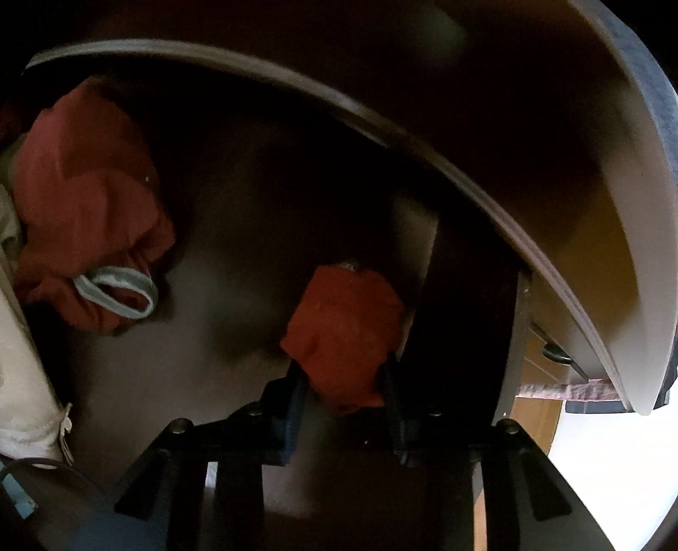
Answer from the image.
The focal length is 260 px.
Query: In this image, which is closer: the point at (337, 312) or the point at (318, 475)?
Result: Going with the point at (337, 312).
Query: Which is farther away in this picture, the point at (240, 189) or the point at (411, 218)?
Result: That's the point at (411, 218).
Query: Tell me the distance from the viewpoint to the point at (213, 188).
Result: About 129 mm from the camera.
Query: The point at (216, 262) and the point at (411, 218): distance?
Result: Around 134 mm.
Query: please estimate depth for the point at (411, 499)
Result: Close to 111 mm.
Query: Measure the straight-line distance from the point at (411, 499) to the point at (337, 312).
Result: My estimate is 119 mm.
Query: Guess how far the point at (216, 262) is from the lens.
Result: Around 126 mm.
